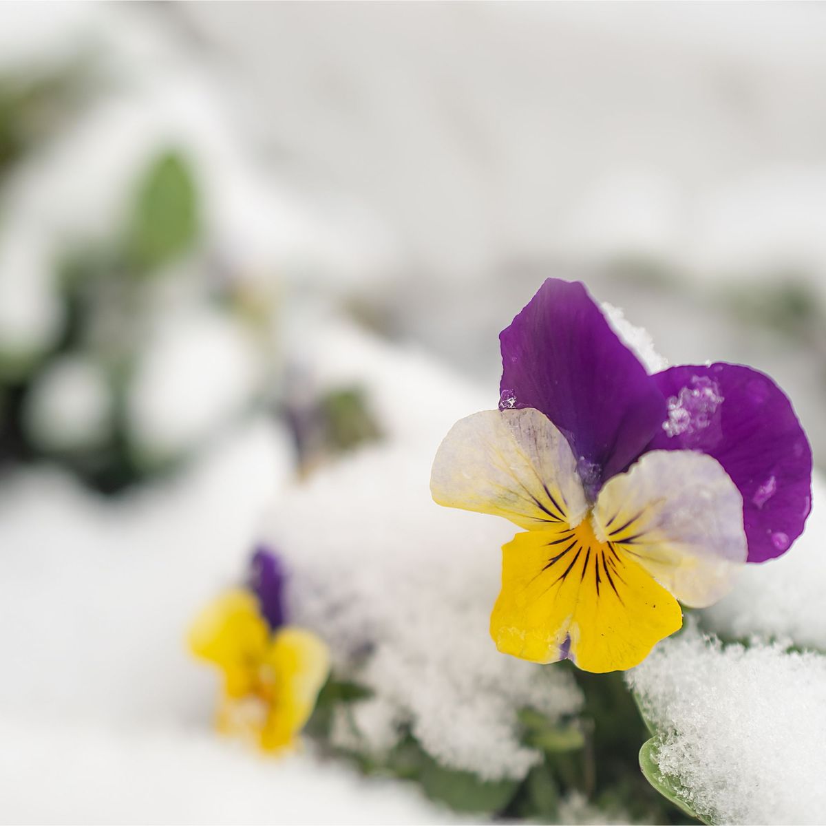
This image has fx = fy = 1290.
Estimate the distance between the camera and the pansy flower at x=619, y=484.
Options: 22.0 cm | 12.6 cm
12.6 cm
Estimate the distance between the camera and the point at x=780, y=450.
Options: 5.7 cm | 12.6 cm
12.6 cm
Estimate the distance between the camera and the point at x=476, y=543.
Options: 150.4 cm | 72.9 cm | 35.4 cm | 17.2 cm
17.2 cm
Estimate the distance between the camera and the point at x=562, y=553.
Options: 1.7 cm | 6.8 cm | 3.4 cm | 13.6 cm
13.6 cm
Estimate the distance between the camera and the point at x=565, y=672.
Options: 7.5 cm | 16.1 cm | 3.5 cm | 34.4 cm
16.1 cm
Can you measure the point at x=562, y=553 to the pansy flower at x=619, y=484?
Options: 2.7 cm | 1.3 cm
1.3 cm
